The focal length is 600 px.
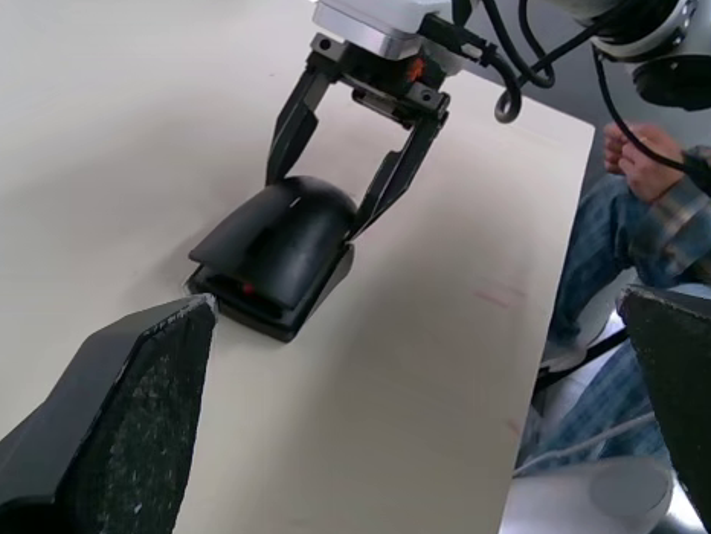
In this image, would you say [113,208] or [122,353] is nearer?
[122,353]

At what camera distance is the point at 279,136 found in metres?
0.329

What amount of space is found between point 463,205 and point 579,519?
0.249m

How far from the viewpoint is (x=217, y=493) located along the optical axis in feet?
0.666

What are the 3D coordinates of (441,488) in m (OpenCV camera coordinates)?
(0.033, 0.086, 0.234)

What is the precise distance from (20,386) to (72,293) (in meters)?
0.052

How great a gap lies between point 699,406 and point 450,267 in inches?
11.41

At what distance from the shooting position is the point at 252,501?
0.205m

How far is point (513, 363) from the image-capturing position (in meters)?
0.314

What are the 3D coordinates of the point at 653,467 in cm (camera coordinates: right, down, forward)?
(22.0, 14.8, 44.4)

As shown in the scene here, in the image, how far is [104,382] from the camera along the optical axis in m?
0.067

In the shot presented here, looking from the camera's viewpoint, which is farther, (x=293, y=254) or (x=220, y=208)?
(x=220, y=208)

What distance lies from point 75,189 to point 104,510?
28.3 cm

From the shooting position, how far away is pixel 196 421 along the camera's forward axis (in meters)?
0.095

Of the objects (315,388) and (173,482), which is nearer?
(173,482)

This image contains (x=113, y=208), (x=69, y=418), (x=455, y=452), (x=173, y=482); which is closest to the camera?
(x=69, y=418)

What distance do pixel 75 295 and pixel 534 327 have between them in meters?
0.240

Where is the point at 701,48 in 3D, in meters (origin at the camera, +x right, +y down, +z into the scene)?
(0.212, -0.134, 0.361)

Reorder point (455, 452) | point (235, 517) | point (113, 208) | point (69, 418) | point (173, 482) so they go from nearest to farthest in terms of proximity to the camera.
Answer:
point (69, 418), point (173, 482), point (235, 517), point (455, 452), point (113, 208)

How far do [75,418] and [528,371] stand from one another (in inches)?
10.96

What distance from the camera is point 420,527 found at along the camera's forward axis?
0.218 meters

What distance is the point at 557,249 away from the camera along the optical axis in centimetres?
43.5

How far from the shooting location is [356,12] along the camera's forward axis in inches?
10.35
